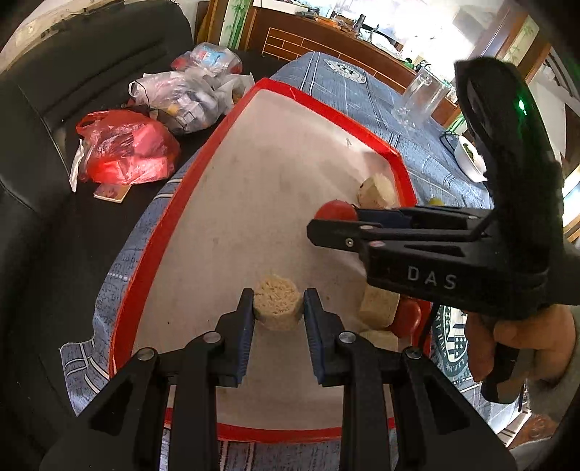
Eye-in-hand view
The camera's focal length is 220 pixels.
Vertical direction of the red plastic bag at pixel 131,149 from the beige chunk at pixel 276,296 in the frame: up
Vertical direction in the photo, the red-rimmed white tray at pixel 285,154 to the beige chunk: down.
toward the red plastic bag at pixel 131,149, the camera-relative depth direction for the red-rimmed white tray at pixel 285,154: farther
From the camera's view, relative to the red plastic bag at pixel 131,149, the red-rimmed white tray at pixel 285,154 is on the right.
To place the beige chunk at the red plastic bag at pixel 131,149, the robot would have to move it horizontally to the left in the image.
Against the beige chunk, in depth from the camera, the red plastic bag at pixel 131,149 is farther.
